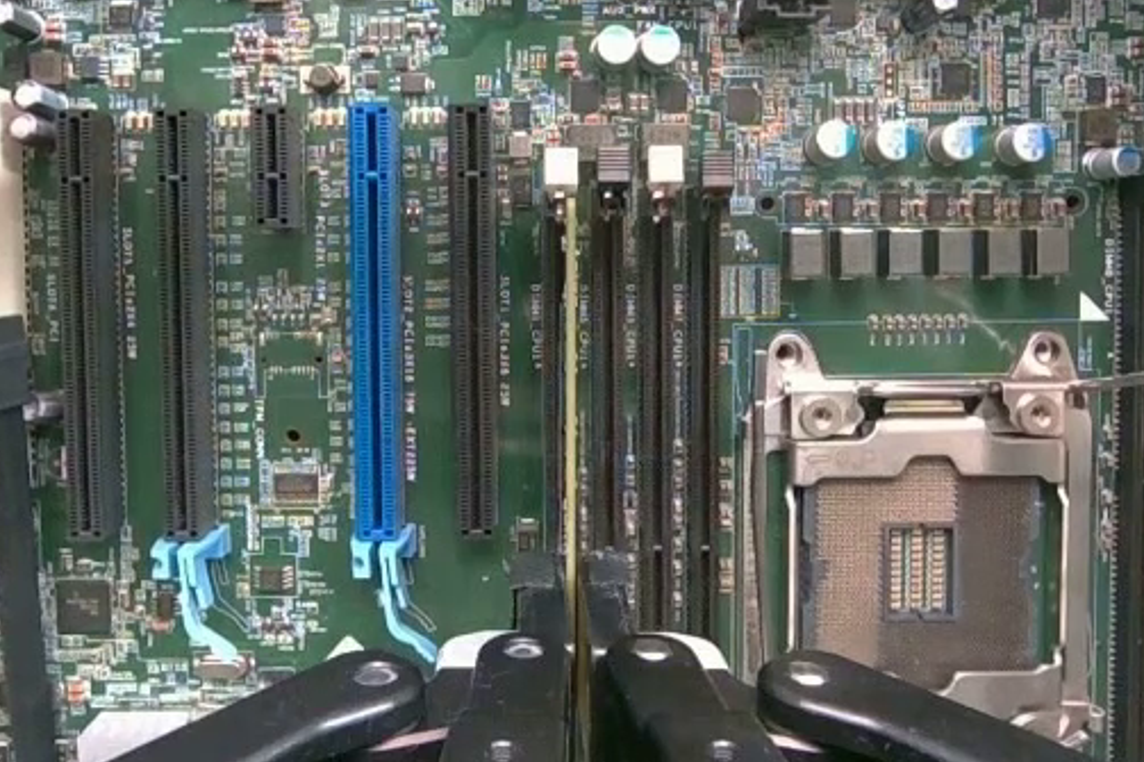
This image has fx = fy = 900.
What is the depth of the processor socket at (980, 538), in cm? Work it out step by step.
Actual span ~ 6.8 cm
Endpoints: (788, 540), (1093, 537)
Span in pixels = sqrt((1093 - 788)**2 + (540 - 537)**2) = 305 px
Depth = focal length * actual span / span in pixels = 900 * 6.8 / 305 = 20.1 cm
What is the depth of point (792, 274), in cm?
18.8
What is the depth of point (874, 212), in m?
0.192
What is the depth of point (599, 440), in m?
0.192
